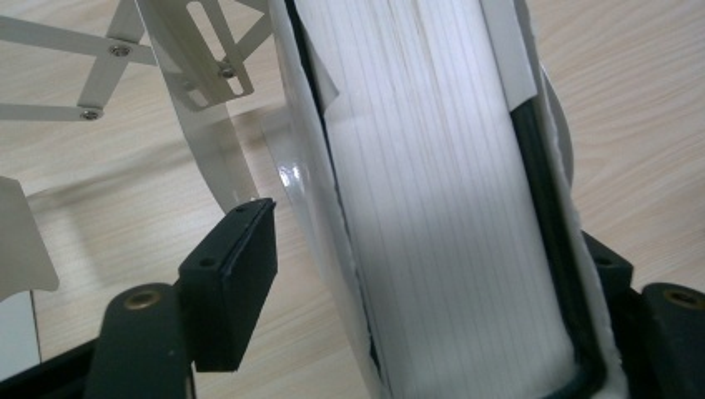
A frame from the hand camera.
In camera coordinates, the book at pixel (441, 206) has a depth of 0.068m.
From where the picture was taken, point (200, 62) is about 0.188m away.
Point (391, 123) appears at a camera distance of 0.082m.
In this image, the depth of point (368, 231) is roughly 0.067m.
